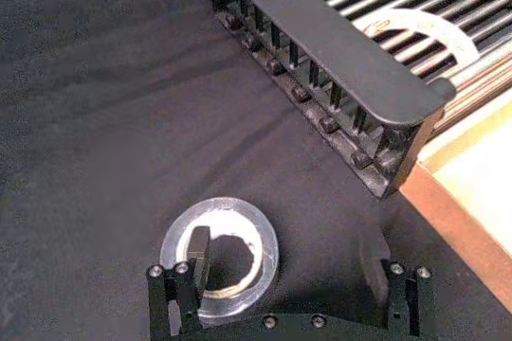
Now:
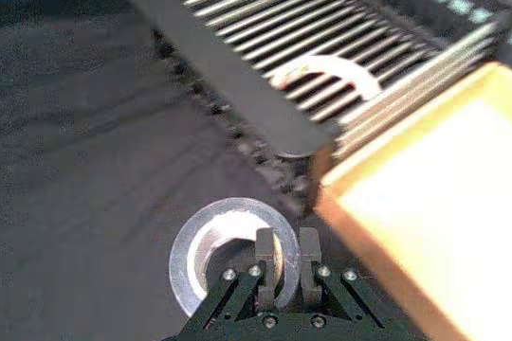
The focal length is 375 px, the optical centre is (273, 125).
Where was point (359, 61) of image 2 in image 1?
[448, 16]
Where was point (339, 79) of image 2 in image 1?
[426, 36]
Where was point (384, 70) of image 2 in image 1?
[478, 27]
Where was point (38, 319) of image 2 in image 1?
[85, 296]
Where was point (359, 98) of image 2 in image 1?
[452, 58]
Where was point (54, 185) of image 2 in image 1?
[101, 148]
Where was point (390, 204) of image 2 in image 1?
[490, 186]
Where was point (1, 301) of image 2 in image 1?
[47, 272]
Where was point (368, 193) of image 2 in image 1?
[462, 173]
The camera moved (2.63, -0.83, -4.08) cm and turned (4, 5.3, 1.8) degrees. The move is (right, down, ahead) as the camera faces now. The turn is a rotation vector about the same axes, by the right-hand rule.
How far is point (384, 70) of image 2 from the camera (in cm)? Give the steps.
Same point in image 1: (478, 27)
Lens distortion: small
Corrected for the turn = (478, 27) rotated by (-4, -5.3, -1.8) degrees = (430, 53)
Parallax in x = 430 - 384 = 46 px
Pixels from centre = 430 - 273 = 157 px
Depth = (focal length · move right - pixels from centre · move ahead) / parallax = (375 · 2.63 - 157 · (-4.08)) / 46 = (986.25 - (-640.56)) / 46 = 1626.81 / 46 = 35.4 cm
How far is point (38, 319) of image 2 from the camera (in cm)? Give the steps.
Same point in image 1: (85, 296)
Lens distortion: small
Corrected for the turn = (85, 296) rotated by (-4, -5.3, -1.8) degrees = (38, 346)
Parallax in y = 346 - 319 = 27 px
Pixels from centre = 346 - 125 = 221 px
Depth = (focal length · move down - pixels from centre · move ahead) / parallax = (375 · (-0.83) - 221 · (-4.08)) / 27 = (-311.25 - (-901.68)) / 27 = 590.43 / 27 = 21.9 cm
